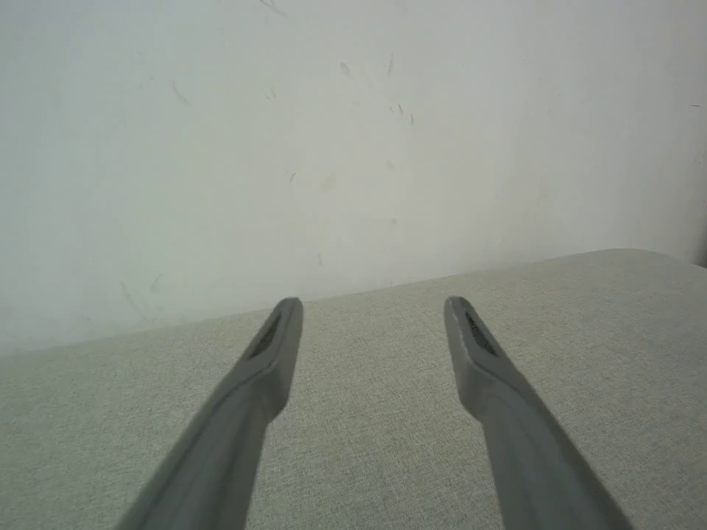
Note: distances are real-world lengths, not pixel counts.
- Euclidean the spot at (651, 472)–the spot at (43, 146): 0.615 m
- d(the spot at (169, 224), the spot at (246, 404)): 0.473 m
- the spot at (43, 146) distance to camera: 0.413 m
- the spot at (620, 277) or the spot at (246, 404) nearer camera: the spot at (246, 404)
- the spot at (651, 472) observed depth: 0.192 m
